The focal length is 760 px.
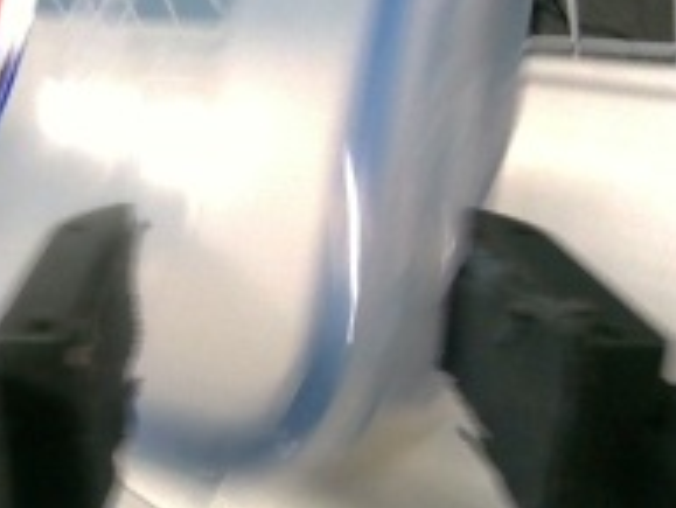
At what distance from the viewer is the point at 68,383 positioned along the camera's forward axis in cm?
6.8

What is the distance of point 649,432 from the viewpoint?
77 millimetres

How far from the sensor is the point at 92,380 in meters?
0.071

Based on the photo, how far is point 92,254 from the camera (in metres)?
0.083

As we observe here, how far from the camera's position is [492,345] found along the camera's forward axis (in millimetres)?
90

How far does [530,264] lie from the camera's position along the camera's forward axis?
90 millimetres

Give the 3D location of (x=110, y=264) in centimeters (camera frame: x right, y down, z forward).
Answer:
(-2.5, 0.1, 8.2)

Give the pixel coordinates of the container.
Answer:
[145, 148]

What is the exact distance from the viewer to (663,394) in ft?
0.252

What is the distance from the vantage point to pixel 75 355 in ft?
0.223
